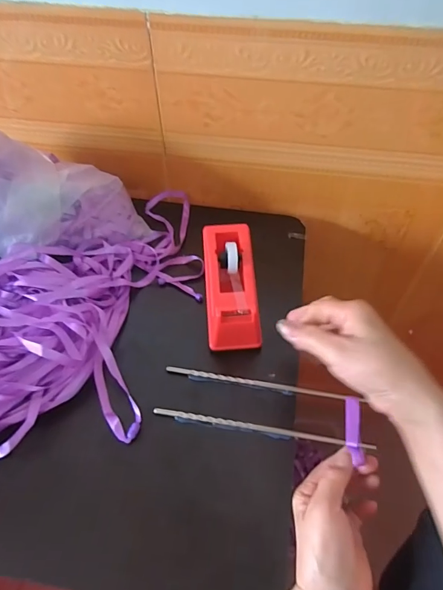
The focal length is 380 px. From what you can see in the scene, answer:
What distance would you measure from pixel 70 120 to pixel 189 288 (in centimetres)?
32.9

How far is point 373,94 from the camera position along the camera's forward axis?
1.569 ft

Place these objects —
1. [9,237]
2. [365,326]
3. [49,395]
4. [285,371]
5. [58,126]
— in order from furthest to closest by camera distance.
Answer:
[58,126] > [9,237] > [285,371] > [49,395] > [365,326]

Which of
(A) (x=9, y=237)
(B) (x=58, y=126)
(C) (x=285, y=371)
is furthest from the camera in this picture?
(B) (x=58, y=126)

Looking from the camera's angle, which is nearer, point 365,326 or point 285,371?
point 365,326

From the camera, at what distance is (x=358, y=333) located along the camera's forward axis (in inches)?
12.13

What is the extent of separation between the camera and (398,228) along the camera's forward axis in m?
0.623

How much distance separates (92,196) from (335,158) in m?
0.348

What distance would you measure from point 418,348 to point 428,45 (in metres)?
0.634

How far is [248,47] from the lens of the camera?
463 millimetres

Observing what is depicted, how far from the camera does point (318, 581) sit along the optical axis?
0.295m

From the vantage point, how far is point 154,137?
577 mm

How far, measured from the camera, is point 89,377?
425mm

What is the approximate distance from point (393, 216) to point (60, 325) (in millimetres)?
513

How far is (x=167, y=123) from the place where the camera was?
55.3 cm

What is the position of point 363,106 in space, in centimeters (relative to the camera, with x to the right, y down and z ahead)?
(18.5, -24.6, 49.1)

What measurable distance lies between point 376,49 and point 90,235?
0.423 meters

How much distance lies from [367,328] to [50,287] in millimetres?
345

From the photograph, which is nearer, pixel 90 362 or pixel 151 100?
pixel 90 362

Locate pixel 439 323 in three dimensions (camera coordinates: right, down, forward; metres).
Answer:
(0.463, 0.060, 0.805)

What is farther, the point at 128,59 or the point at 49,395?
the point at 128,59

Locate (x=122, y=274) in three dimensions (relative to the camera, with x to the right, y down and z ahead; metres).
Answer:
(-0.130, -0.026, 0.506)

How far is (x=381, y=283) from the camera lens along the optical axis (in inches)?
28.20
